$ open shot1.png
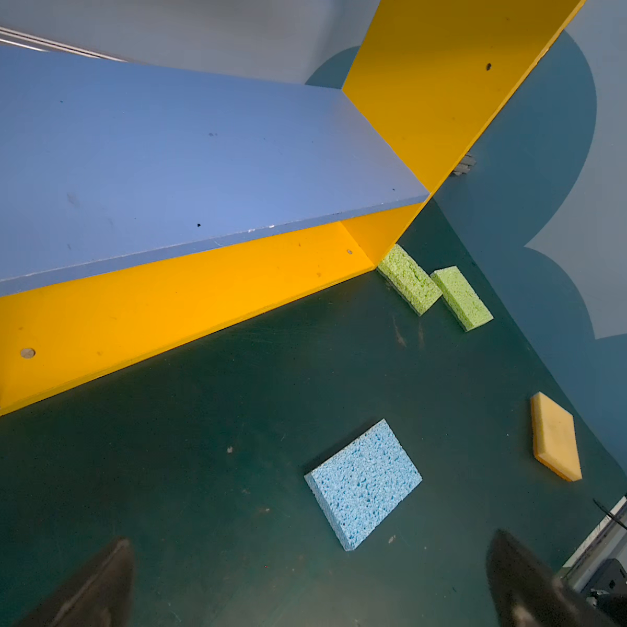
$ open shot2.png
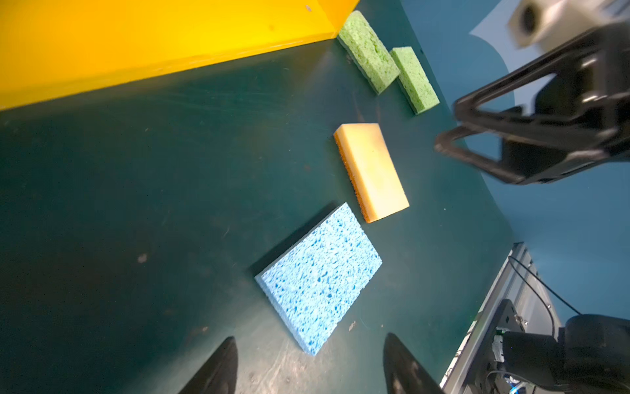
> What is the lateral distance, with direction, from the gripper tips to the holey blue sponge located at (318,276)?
0.01 metres to the right to line up with the holey blue sponge located at (318,276).
